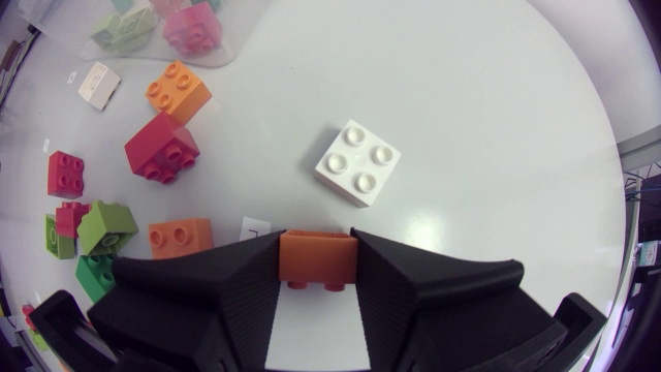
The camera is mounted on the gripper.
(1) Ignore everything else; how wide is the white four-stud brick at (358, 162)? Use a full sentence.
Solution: The breadth of the white four-stud brick at (358, 162) is about 1.2 inches.
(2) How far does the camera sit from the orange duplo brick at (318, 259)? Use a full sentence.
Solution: Judging by eye, the orange duplo brick at (318, 259) is 3.3 inches from the camera.
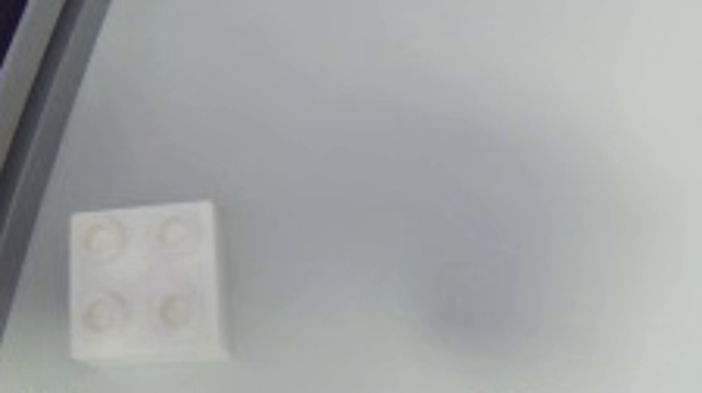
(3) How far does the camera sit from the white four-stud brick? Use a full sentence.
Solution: Judging by eye, the white four-stud brick is 5.7 inches from the camera.
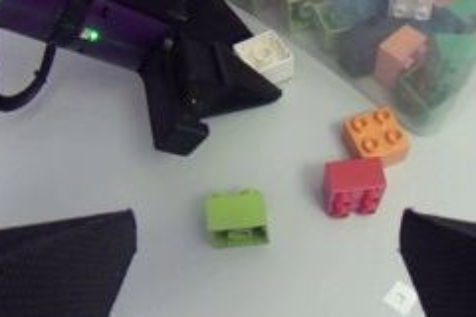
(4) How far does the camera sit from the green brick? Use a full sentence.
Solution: Judging by eye, the green brick is 9.0 inches from the camera.
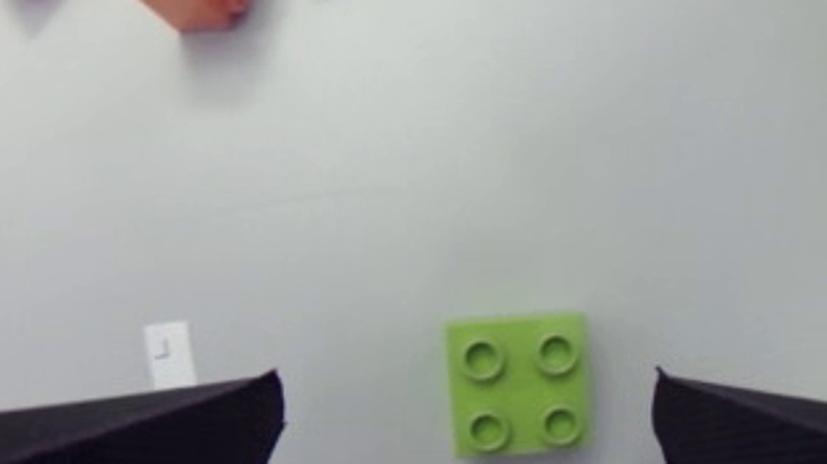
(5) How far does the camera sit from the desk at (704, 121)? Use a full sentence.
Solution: Judging by eye, the desk is 5.9 inches from the camera.
